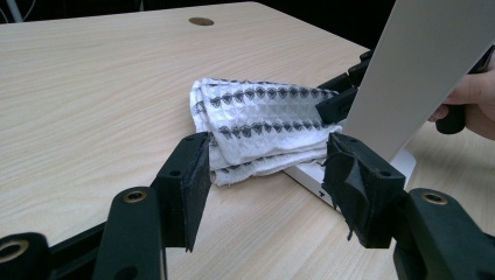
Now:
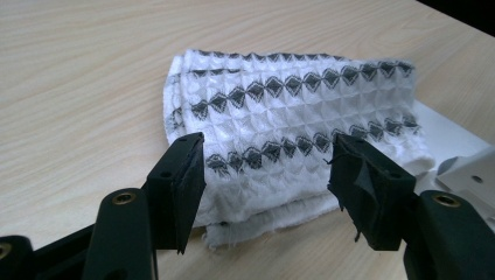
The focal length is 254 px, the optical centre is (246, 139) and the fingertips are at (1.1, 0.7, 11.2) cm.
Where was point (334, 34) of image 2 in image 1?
[284, 70]
